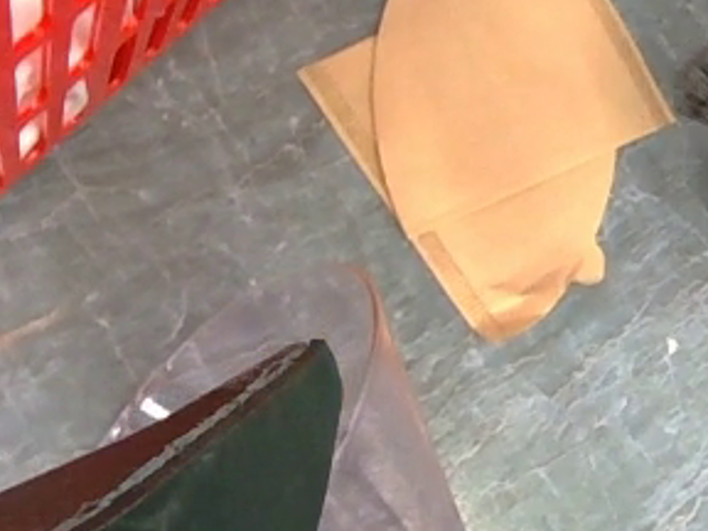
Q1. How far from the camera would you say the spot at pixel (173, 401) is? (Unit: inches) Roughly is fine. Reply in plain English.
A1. Looking through the camera, the spot at pixel (173, 401) is about 13 inches away.

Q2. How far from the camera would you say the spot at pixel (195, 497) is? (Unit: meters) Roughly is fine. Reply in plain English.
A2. The spot at pixel (195, 497) lies at roughly 0.11 meters from the camera.

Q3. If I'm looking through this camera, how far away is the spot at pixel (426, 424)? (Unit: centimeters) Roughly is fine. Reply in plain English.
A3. From where the picture was taken, the spot at pixel (426, 424) is about 34 centimeters away.

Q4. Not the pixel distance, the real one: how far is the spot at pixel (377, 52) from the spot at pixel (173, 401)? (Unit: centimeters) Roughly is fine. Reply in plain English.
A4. Taking depth into account, the spot at pixel (377, 52) and the spot at pixel (173, 401) are 13 centimeters apart.

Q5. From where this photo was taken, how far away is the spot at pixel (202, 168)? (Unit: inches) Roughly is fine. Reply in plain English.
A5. In camera coordinates, the spot at pixel (202, 168) has a depth of 14 inches.

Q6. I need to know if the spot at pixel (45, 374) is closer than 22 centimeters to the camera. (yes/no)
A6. no

